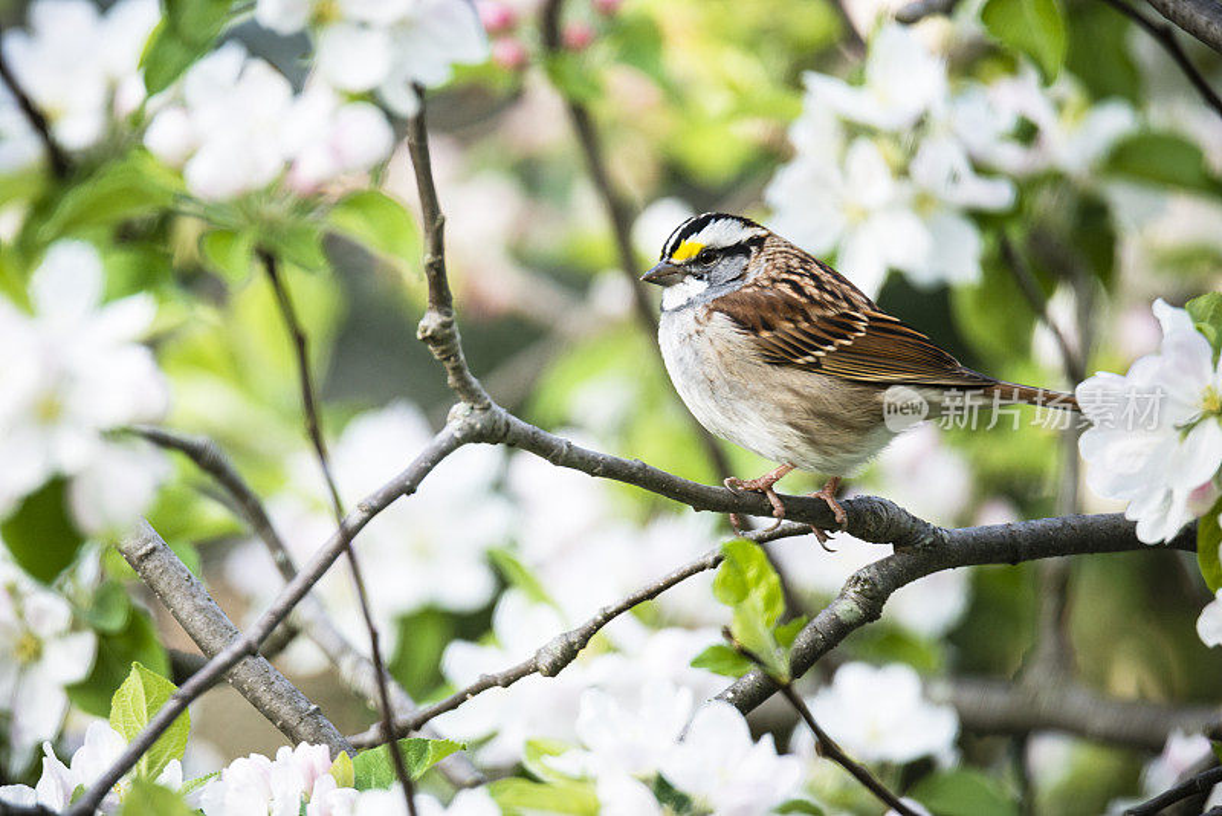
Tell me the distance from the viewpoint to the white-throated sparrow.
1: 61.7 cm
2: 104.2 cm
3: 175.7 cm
1

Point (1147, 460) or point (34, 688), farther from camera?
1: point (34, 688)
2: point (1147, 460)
1

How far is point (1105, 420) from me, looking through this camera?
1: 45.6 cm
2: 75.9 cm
1

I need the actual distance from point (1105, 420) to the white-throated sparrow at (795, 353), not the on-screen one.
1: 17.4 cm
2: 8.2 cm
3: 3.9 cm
1

